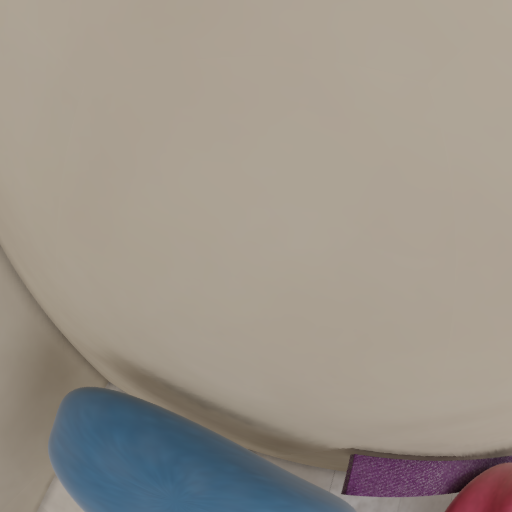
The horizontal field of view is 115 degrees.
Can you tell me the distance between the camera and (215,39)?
0.218ft

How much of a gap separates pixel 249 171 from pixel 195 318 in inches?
5.30

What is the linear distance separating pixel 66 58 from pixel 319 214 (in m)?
0.157

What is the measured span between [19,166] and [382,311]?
31.1 centimetres

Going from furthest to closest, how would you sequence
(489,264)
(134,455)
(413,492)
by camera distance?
(413,492)
(134,455)
(489,264)

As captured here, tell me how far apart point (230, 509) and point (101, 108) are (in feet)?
1.297

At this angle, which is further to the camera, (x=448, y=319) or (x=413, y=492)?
(x=413, y=492)

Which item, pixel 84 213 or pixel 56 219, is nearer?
pixel 84 213

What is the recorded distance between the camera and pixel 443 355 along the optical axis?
0.432ft

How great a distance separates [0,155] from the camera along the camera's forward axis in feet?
0.505

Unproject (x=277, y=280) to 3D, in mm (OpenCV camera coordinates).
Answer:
(11, 13, 135)

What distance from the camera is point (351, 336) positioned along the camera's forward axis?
14.7 cm

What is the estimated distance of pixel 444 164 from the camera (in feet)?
0.227

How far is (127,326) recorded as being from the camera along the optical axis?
27.5cm

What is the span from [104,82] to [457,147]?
15.2cm

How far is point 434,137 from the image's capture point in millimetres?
65

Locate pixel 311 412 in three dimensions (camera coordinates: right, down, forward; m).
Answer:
(0.070, 0.196, 0.272)

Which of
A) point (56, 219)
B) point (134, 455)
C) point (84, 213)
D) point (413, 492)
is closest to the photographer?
point (84, 213)

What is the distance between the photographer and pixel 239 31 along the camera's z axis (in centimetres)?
6.3

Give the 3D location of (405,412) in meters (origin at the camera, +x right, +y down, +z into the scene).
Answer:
(0.164, 0.172, 0.208)

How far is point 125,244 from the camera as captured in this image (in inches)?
6.37

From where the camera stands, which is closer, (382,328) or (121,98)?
(121,98)

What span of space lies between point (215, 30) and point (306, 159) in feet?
0.197
